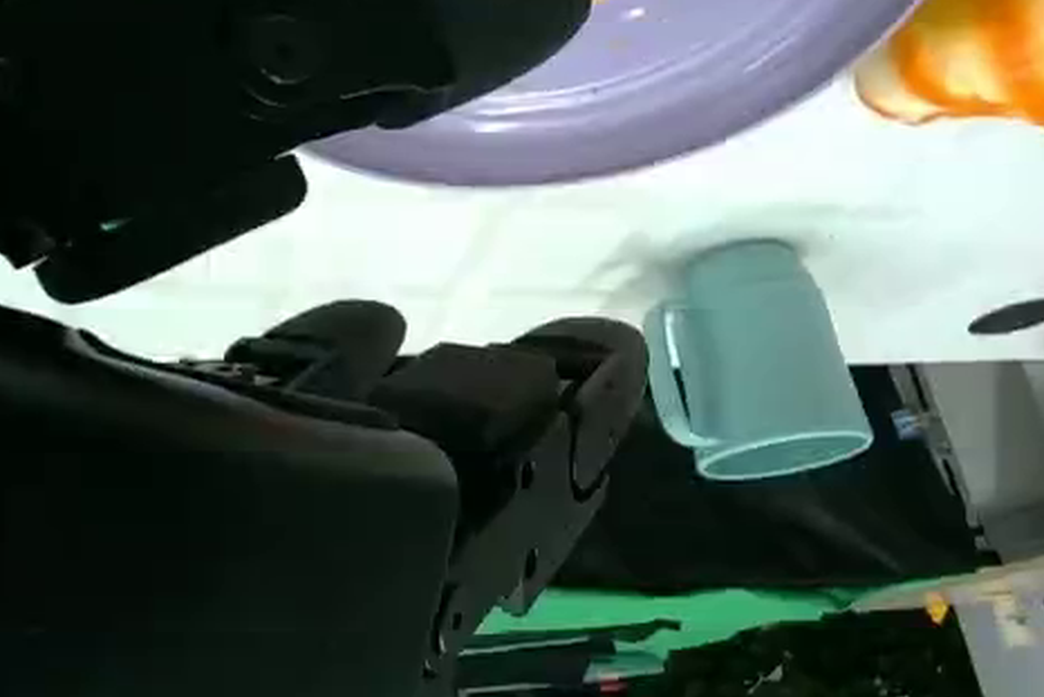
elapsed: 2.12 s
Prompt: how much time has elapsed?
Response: 2.12 s have elapsed.

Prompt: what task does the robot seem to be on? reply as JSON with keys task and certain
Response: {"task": "possibly handling tableware on a table", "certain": false}

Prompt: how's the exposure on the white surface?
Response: Very bright, close to blown out

Prompt: width of the teal mug near (753, 359) in cm? Roughly is fine.
Response: around 9 cm

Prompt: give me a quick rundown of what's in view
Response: Black gripper parts fill the left side, over a bright white tabletop that appears upside down in the frame. There's a purple plate at the top, a teal mug near the table edge and something orange and glossy in the top right corner. Past the table edge there's a dark area, some green and assorted clutter.

Prompt: From the camera's point of view, which is nearer: the teal mug near (753, 359) or the lavender plate near (655, 104)?
Response: the lavender plate

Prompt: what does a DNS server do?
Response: It translates domain names into IP addresses.

